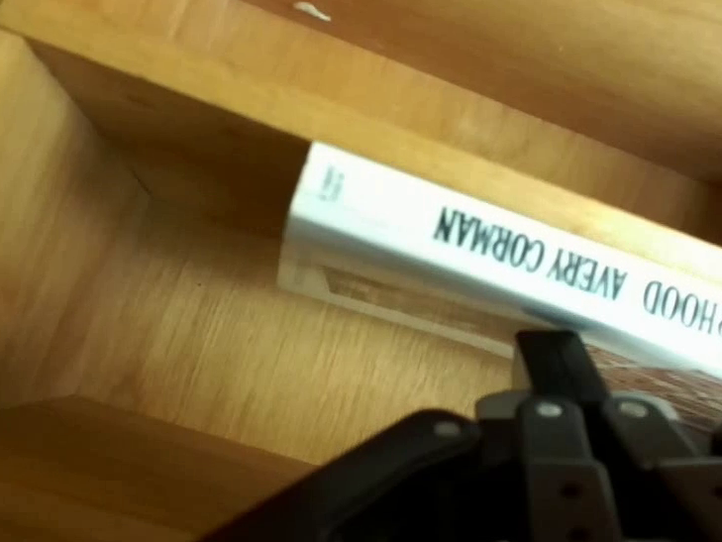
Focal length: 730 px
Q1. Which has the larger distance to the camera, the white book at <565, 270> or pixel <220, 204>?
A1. Farther: pixel <220, 204>

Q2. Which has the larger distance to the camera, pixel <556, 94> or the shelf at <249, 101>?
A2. Farther: pixel <556, 94>

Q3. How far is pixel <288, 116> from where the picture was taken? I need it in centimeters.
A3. 14.2 centimeters, roughly.

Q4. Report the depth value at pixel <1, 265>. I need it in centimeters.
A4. Its depth is about 16.3 centimeters.

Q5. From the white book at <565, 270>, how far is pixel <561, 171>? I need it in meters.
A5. About 0.163 meters.

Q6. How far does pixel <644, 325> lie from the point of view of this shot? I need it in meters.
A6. Somewhere near 0.148 meters.

